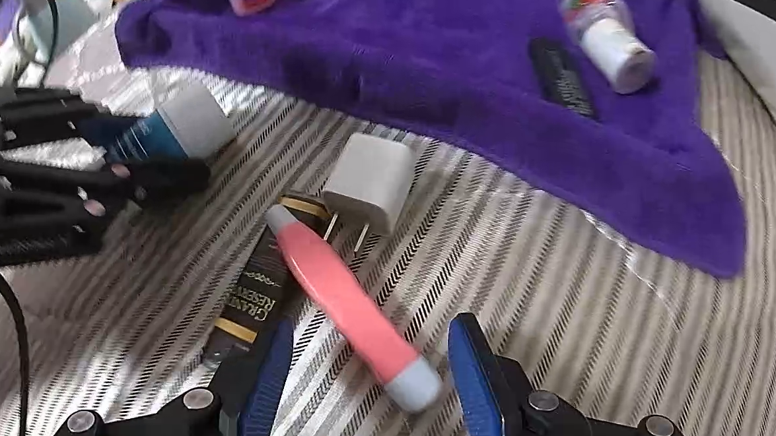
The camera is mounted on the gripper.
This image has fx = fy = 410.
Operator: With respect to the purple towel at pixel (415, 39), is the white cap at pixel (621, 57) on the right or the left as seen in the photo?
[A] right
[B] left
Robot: [A] right
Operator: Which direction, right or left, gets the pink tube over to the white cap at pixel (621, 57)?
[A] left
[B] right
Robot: [B] right
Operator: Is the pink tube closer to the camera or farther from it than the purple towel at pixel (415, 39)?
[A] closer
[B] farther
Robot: [A] closer
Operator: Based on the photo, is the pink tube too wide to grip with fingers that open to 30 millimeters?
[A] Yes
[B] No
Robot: [B] No
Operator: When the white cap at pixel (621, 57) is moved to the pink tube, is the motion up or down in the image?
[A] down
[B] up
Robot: [A] down
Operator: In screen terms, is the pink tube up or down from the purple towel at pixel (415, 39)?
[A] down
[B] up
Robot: [A] down
